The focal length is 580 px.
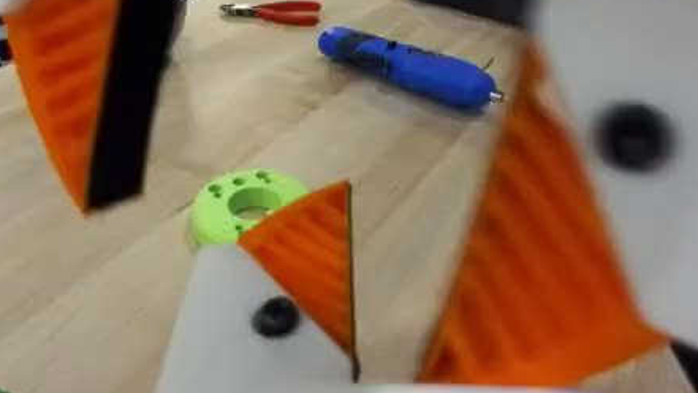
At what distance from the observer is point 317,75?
0.631m

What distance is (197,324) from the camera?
0.405 feet

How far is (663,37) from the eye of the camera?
3.52 inches

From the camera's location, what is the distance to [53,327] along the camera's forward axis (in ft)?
1.141

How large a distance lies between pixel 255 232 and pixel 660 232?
0.100 m

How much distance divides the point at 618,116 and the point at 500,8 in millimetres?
742

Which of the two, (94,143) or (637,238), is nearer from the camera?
(637,238)

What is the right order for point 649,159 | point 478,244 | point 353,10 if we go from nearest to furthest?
point 649,159, point 478,244, point 353,10

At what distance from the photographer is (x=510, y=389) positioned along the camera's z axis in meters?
0.131

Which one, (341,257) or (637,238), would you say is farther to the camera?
(341,257)

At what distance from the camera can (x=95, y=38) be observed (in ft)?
0.525

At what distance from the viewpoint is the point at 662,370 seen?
350 mm

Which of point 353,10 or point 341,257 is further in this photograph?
point 353,10

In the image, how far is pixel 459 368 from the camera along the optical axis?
0.139 meters

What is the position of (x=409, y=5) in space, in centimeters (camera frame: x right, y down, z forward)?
(8.7, -27.6, 82.7)

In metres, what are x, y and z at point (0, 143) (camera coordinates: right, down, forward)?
(-0.301, -0.046, 0.495)

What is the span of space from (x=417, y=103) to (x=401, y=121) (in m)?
0.040

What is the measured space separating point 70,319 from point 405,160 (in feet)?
0.951

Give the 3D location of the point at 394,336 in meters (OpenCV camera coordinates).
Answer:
(0.028, 0.086, 0.358)

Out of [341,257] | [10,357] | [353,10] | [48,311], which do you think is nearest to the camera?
[341,257]

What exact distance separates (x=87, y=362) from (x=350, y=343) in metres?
0.256

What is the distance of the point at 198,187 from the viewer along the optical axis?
0.461 meters

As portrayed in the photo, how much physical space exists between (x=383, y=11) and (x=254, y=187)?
0.465 m
